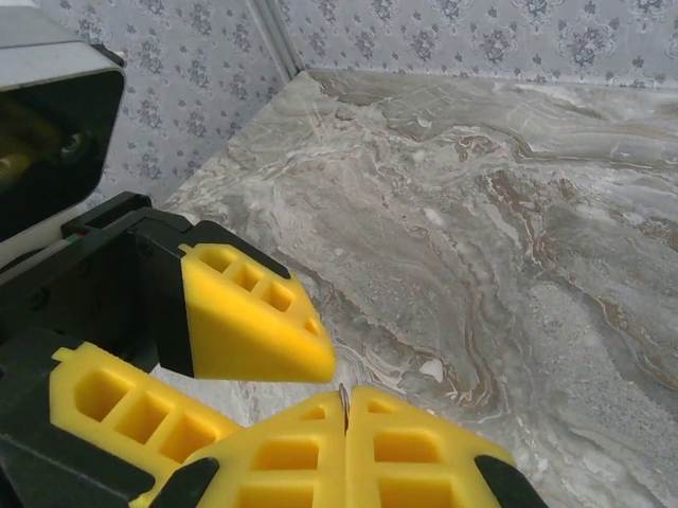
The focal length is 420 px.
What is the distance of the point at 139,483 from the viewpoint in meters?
0.084

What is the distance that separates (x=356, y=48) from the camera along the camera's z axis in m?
0.727

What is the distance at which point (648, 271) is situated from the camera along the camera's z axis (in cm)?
34.6

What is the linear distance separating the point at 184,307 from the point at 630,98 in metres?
0.547

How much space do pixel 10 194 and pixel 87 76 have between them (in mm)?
34

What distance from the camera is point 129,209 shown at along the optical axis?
0.158 meters

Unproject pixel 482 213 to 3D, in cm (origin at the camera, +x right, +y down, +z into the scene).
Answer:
(15.3, -4.4, 44.4)

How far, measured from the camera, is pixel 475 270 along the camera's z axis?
404 millimetres

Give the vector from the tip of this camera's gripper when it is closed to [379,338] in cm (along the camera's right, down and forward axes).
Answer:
(3.6, 4.4, 30.0)

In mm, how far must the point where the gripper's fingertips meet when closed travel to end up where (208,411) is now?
35

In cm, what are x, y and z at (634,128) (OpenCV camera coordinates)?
(31.9, -13.7, 44.5)

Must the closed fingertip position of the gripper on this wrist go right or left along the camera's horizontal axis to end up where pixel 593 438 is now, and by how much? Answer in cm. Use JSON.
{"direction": "right", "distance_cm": 17.7}

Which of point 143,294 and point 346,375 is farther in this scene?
point 346,375

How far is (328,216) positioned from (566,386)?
31.7 centimetres

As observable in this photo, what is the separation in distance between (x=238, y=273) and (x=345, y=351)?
270 millimetres

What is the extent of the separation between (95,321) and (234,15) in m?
0.771

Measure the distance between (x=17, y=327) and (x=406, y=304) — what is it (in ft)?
1.106

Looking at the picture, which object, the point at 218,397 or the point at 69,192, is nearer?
the point at 69,192

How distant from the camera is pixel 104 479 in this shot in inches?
3.21

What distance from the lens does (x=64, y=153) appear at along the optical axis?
10.3cm

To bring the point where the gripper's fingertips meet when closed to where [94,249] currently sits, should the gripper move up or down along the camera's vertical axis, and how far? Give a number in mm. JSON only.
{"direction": "up", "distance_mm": 37}

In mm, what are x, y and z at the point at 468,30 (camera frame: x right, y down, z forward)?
(181, -317, 579)

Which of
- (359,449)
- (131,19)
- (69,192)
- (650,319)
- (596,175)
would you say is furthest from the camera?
(131,19)

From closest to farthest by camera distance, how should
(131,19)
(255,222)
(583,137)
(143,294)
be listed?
1. (143,294)
2. (583,137)
3. (255,222)
4. (131,19)

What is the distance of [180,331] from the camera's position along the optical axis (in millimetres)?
153

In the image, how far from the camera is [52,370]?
92 mm

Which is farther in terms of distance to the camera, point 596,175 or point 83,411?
point 596,175
